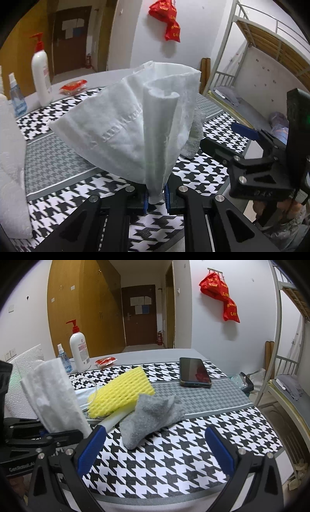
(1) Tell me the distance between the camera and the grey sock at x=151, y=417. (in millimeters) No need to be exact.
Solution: 144 millimeters
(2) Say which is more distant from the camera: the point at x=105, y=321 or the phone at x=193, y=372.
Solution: the point at x=105, y=321
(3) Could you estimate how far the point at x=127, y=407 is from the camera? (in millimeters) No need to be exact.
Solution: 183 millimeters
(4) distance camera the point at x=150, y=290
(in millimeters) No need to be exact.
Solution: 2636 millimeters
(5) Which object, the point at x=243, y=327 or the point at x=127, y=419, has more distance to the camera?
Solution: the point at x=243, y=327
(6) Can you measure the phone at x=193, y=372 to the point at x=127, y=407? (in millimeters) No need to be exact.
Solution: 197 millimeters
